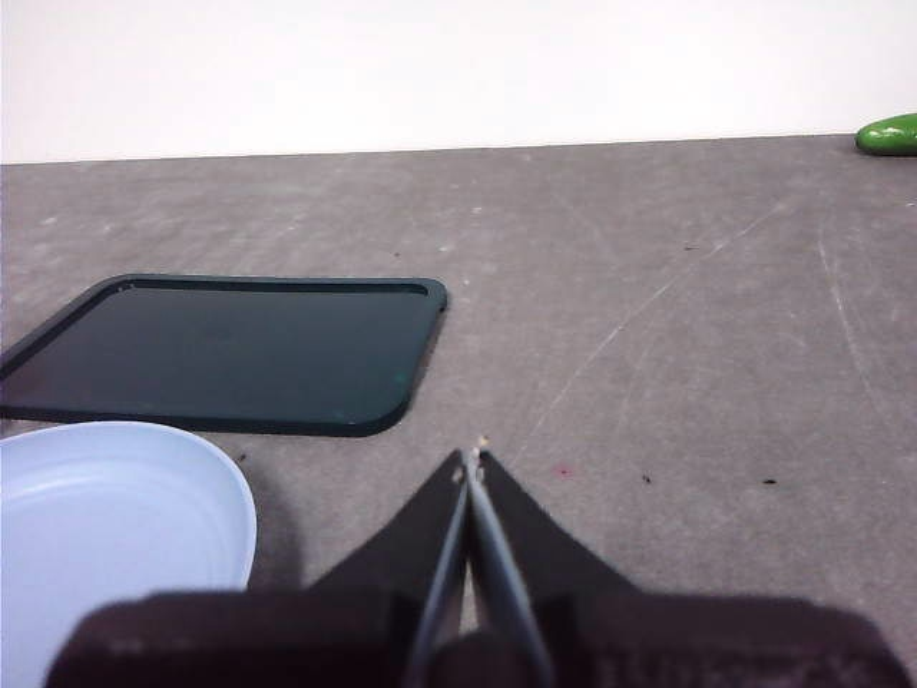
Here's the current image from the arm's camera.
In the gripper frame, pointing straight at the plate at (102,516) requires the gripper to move down.
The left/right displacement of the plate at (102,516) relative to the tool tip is 17 centimeters to the left.
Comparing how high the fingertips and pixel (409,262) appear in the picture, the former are lower.
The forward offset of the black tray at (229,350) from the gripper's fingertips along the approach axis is 27 centimeters.
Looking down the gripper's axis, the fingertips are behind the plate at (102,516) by 15 centimeters.
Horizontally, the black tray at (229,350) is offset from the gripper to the left.
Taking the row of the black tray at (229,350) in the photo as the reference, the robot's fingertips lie below it.
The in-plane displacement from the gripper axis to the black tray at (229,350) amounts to 15 centimeters to the left and 8 centimeters down.
